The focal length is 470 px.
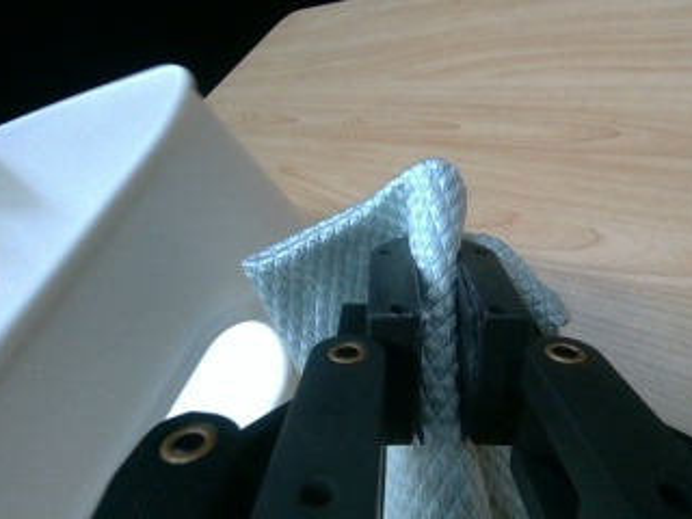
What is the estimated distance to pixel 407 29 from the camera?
0.420m

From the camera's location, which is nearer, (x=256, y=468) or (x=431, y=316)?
(x=256, y=468)

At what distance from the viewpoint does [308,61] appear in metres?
0.497

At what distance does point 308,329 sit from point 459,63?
28.5cm

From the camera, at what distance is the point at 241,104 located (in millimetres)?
522

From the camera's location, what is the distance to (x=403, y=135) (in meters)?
0.321

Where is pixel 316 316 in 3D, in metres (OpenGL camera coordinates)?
(-0.007, -0.014, -0.119)

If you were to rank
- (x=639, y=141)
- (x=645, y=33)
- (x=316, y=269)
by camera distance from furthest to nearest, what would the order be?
(x=645, y=33) > (x=639, y=141) > (x=316, y=269)

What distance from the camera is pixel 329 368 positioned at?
0.069 m

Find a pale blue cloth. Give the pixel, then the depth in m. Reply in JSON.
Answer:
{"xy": [433, 232], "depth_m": 0.098}

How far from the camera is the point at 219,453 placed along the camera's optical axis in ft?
0.192

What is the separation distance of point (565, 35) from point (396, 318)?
0.970 ft

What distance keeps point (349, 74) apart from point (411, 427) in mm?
396

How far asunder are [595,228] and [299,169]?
0.230 m

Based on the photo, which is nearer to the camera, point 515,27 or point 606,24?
point 606,24

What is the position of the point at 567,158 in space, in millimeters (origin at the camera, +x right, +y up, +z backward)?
(113, 51, -230)

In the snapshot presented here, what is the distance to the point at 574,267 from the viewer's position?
0.193 m

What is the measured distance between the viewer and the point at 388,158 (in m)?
0.313
